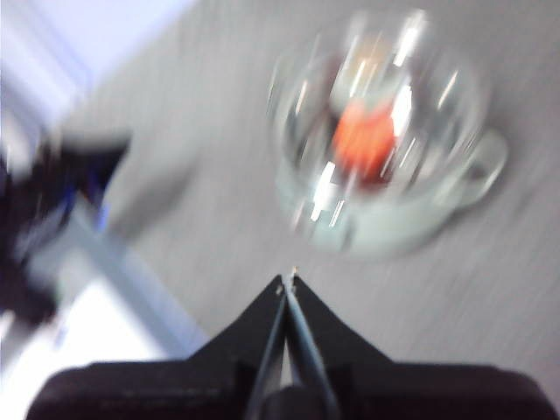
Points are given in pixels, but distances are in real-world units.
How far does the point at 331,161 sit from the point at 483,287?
0.26 metres

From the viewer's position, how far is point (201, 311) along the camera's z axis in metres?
0.53

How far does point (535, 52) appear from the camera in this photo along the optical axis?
2.048ft

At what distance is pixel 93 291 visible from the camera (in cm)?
57.9

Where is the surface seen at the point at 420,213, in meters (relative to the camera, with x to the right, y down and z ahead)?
(0.148, 0.005, 0.439)

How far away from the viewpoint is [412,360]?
453 millimetres

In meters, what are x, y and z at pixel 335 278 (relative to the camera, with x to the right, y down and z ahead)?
(0.064, 0.092, 0.516)

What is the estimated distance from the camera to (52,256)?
628 millimetres

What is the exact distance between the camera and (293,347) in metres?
0.11

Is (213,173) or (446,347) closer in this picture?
(446,347)

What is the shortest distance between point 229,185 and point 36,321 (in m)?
0.33

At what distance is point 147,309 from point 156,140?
310 mm

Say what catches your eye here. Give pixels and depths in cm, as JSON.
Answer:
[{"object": "pumpkin", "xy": [363, 140], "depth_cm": 48.6}]

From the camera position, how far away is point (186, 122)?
0.72 meters

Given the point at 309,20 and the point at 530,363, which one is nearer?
the point at 530,363

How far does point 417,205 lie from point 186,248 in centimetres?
33.8

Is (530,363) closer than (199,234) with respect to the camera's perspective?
Yes

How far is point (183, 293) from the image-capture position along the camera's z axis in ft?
1.81
